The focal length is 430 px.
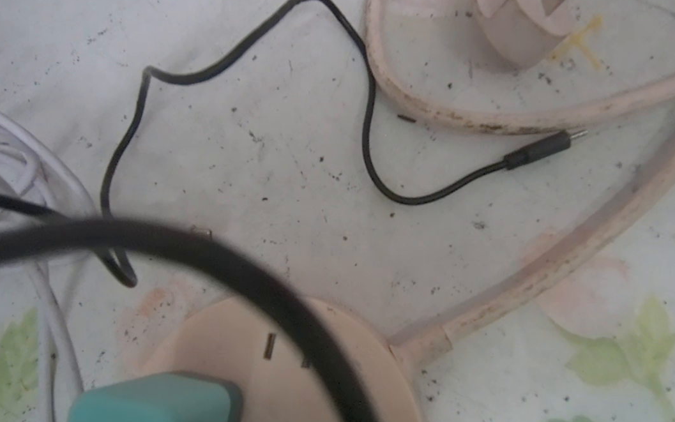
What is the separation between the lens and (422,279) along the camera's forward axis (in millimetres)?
161

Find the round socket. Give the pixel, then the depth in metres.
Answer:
[224, 335], 0.140 metres

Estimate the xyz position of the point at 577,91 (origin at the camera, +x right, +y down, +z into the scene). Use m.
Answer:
(0.094, -0.043, 0.169)

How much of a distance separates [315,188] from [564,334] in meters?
0.108

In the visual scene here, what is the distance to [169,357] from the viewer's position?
141mm

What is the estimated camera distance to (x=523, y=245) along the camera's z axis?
158 millimetres

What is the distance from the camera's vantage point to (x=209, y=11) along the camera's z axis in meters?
0.204

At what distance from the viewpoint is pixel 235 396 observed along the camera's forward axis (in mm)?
131

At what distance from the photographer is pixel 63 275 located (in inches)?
7.33

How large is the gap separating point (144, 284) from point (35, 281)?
4.9 cm

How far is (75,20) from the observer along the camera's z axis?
215mm

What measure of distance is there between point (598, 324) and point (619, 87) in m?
0.087

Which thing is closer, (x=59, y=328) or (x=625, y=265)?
(x=625, y=265)

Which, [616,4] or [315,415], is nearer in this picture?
[315,415]

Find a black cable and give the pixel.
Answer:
[264,268]

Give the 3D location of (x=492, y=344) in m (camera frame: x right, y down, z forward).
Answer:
(0.057, 0.047, 0.152)

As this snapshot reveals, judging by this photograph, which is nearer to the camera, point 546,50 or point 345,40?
point 546,50

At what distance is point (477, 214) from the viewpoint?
0.537ft

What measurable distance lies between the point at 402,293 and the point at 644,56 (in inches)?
5.02
